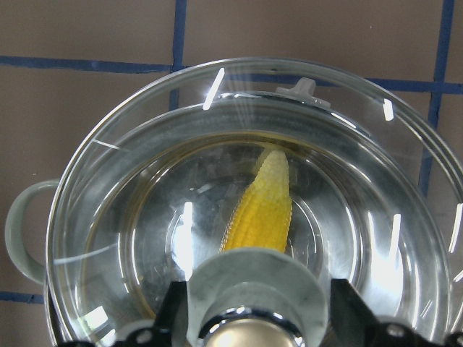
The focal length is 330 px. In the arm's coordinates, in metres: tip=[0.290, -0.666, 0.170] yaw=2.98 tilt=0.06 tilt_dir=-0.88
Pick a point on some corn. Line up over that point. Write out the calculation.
Corn: pixel (260, 210)
Going straight down, the gripper lands at: (258, 296)
Offset right in the picture: about 0.005 m
Offset up in the picture: about 0.028 m
Picture right, in the arm's axes = (cos(yaw), sin(yaw)) = (cos(2.98), sin(2.98)) = (-0.987, 0.161)
Picture up, in the arm's axes = (-sin(yaw), cos(yaw)) = (-0.161, -0.987)
Move = offset right * picture right + offset up * picture up = 0.005 * (-0.987, 0.161) + 0.028 * (-0.161, -0.987) = (-0.009, -0.027) m
Target = tip + move = (0.290, -0.666) + (-0.009, -0.027) = (0.281, -0.693) m
Distance to move = sqrt((-0.009)^2 + (-0.027)^2) = 0.028 m
Lined up already (within 0.02 m)? 0.028 >= 0.02, so no
